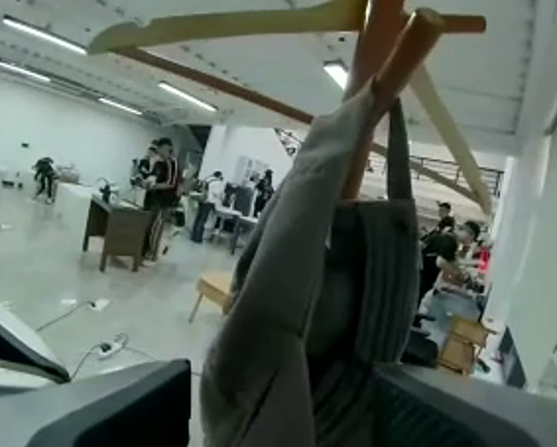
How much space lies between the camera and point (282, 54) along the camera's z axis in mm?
3191

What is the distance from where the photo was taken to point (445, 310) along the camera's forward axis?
2521 millimetres

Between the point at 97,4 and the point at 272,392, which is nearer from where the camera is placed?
the point at 272,392

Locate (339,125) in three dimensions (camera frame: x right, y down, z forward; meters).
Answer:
(0.028, -0.045, 0.131)

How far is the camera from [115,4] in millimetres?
2669

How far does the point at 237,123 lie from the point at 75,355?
12.616 feet

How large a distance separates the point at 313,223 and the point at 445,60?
308.0cm

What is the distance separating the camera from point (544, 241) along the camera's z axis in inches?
70.20

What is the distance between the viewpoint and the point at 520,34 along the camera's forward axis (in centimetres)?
161.6

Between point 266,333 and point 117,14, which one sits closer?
point 266,333

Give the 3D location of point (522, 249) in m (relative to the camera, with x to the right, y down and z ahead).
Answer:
(2.302, 0.244, 2.356)

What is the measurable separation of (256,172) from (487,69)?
137.61 inches

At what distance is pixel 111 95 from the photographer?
4787 millimetres

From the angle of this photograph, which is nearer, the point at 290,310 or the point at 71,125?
the point at 290,310

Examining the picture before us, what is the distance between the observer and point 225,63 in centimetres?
381.4

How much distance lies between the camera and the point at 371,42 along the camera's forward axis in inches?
8.49

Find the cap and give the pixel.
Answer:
[313, 375]

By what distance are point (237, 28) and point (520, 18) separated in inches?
97.39
